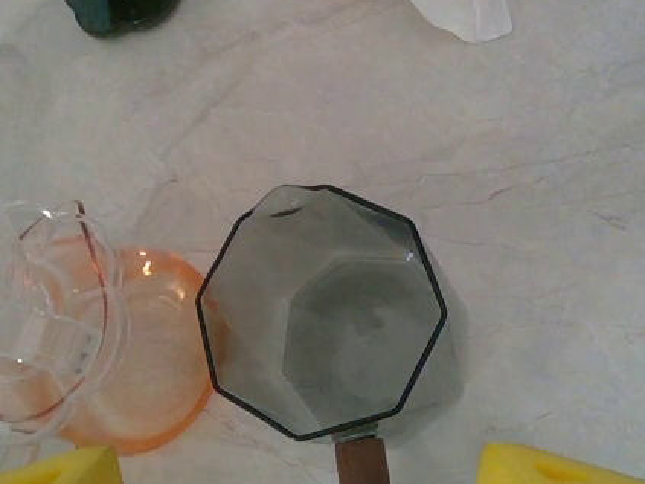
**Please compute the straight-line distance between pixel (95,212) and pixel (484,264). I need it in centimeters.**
Approx. 22.0 cm

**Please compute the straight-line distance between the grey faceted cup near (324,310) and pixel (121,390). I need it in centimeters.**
Approx. 16.1 cm

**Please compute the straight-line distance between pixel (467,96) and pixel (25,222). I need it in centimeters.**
Approx. 26.9 cm

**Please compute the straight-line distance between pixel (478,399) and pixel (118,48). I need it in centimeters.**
Approx. 30.2 cm

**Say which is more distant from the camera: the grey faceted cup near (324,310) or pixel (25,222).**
Pixel (25,222)

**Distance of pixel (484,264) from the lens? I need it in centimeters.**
Approx. 28.0 cm

